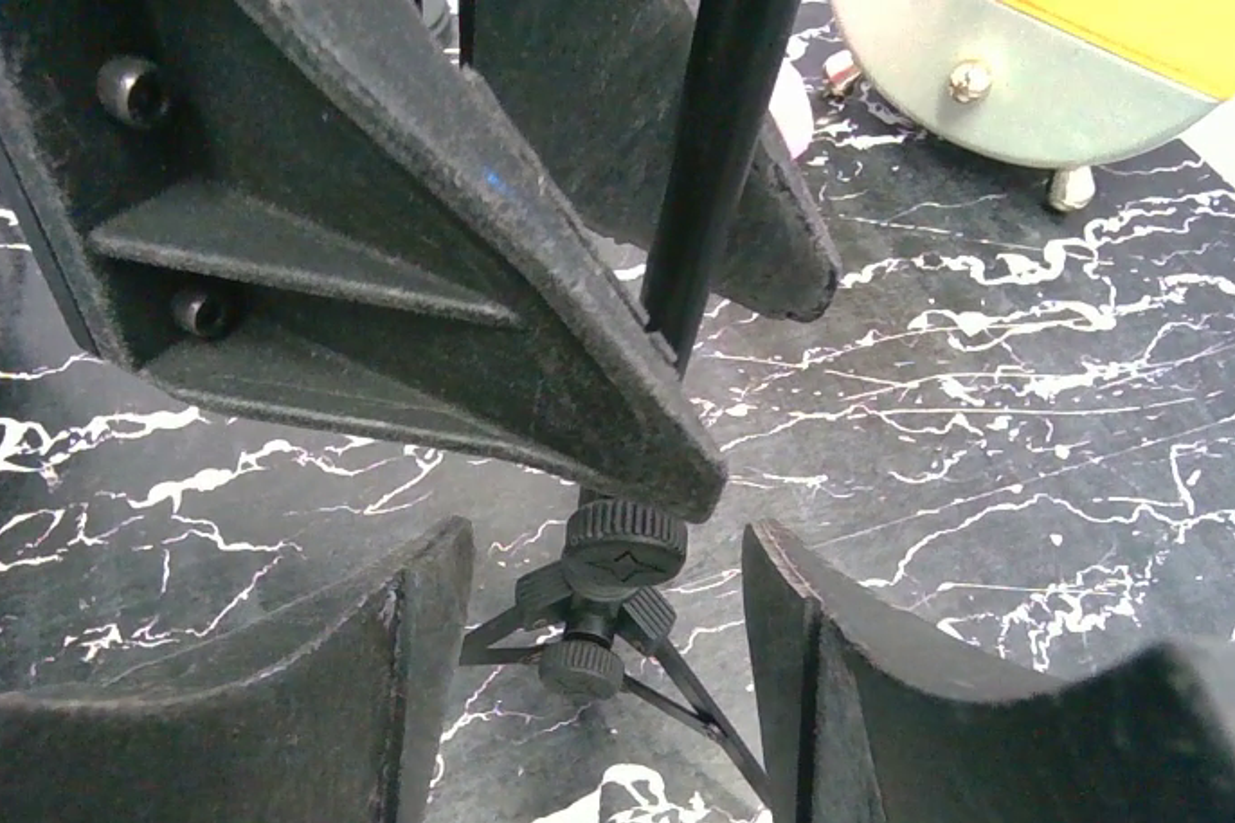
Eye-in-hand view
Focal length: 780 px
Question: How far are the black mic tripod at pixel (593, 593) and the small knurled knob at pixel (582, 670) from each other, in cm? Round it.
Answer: 2 cm

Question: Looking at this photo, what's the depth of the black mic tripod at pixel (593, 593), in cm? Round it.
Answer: 19 cm

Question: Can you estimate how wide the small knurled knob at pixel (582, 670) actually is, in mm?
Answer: 21 mm

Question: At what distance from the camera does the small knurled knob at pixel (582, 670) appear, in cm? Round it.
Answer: 19 cm

